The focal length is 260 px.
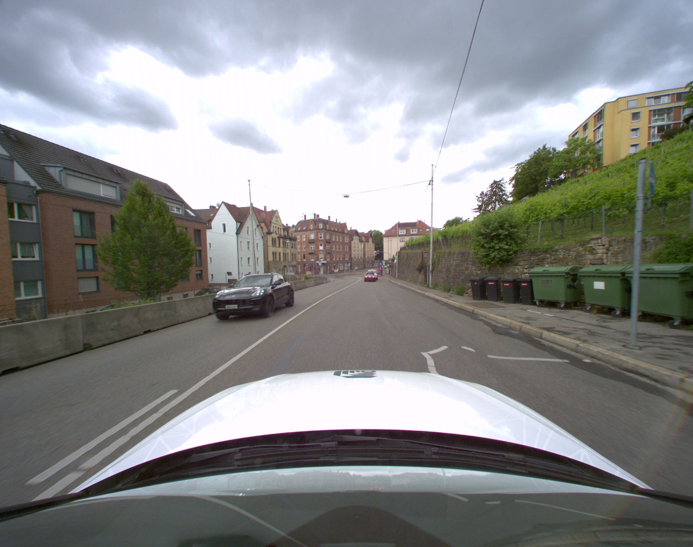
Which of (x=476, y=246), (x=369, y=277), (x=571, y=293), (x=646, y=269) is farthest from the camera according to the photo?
(x=369, y=277)

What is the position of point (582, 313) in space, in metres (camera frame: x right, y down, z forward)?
(7.23, 1.27, 8.11)

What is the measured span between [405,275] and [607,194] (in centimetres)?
2762

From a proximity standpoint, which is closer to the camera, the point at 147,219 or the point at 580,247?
the point at 580,247

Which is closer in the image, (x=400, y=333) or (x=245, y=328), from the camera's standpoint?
(x=400, y=333)

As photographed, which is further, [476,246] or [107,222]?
[107,222]

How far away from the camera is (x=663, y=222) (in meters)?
9.28

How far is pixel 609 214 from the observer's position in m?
9.46

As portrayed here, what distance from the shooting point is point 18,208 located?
727 inches

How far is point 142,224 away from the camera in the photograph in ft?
49.1

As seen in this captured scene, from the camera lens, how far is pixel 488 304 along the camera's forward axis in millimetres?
10805

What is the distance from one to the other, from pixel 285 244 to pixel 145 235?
51833mm

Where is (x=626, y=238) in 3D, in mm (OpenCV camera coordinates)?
(8590, -1043, 8109)

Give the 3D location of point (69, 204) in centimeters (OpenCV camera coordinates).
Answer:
(-2244, -527, 2068)

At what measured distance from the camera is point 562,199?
1357cm

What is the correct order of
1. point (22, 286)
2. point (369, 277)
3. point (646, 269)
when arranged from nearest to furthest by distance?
1. point (646, 269)
2. point (22, 286)
3. point (369, 277)

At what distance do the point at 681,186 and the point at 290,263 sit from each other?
5859 cm

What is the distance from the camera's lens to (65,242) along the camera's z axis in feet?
66.9

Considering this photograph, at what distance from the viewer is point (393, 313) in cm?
944

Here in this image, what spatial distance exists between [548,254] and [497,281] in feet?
6.80

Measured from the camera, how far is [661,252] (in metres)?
7.03

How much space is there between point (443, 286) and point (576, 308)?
8.96 meters

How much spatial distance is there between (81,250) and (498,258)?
101 feet
